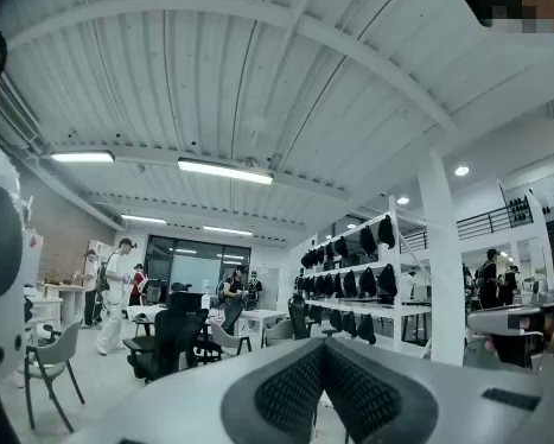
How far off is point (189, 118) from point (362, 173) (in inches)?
93.83

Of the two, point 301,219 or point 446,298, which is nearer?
point 446,298

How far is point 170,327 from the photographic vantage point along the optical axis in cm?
115.8

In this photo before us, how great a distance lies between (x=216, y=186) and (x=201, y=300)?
235.5 centimetres

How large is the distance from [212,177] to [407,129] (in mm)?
2890

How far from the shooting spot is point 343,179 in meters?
2.710

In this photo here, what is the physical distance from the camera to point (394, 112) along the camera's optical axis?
146.1 centimetres

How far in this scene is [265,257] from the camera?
4.908 meters

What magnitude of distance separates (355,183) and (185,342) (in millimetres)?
3012

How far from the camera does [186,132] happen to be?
2.152 m

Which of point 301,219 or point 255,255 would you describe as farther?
point 255,255

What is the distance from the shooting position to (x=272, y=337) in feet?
6.842

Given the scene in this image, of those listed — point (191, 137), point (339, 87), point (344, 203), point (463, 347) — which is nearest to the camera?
point (463, 347)

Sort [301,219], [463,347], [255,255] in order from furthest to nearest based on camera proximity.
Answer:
[255,255] > [301,219] > [463,347]

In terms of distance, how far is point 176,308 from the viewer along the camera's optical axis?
121.5 centimetres

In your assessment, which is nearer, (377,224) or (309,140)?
(377,224)

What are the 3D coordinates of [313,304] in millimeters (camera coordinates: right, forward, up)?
(482, 2266, -1143)

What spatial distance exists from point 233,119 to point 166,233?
4.338 meters

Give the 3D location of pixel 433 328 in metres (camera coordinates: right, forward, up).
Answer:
(1.312, 0.980, -0.890)

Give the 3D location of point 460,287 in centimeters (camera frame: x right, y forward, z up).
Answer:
(150.8, 92.6, -50.6)

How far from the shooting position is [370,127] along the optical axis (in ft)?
5.652

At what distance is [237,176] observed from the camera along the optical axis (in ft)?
7.613

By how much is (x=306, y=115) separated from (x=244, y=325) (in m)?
4.811
